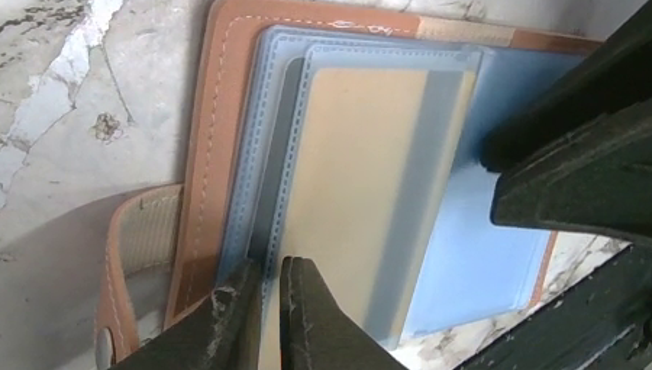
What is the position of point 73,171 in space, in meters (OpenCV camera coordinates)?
(-0.050, -0.003, 0.121)

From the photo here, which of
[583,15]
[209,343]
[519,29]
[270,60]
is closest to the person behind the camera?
[209,343]

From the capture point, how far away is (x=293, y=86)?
0.14 meters

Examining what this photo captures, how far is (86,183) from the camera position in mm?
123

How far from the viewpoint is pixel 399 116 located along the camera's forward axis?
0.531ft

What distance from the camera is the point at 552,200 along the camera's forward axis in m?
0.17

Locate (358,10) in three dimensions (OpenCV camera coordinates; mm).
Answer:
(7, -40, 147)

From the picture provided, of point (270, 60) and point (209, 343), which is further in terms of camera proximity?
point (270, 60)

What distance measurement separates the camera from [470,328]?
251mm

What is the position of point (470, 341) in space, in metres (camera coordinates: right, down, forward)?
(0.058, 0.063, 0.255)

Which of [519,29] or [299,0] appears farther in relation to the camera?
[519,29]

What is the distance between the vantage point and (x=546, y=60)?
0.20m

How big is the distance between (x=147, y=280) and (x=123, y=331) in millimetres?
23

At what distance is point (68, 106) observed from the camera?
0.378 feet

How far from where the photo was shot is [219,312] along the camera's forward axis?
0.343 ft

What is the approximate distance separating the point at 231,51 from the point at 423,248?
0.09 m

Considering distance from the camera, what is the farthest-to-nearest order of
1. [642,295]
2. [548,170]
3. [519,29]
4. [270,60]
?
[642,295] → [519,29] → [548,170] → [270,60]

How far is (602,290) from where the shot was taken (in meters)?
0.32

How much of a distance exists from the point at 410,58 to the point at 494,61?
0.04m

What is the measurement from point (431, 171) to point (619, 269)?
7.69 inches

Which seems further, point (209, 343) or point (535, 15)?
point (535, 15)

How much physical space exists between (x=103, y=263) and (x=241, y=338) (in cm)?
3.8
